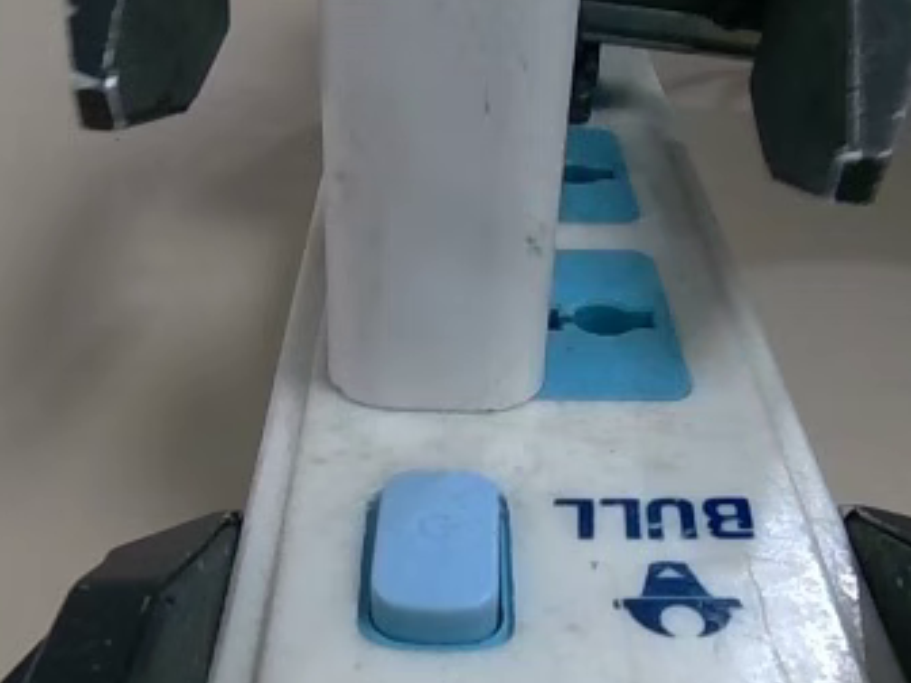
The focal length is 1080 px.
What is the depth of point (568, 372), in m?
0.117
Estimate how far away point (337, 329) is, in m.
0.108
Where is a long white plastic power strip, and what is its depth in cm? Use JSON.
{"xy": [543, 630], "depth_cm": 8.9}
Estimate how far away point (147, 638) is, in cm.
7.7
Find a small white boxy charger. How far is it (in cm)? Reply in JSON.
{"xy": [440, 142], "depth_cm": 9.2}
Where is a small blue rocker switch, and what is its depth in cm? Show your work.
Position in the image: (432, 559)
Endpoints: (361, 559), (511, 559)
Size in pixels = 511 - 361 = 150 px
Actual size ≈ 1.3 cm
Distance from the camera = focal length × actual size / size in pixels = 1080 × 1.3 / 150 = 9.4 cm
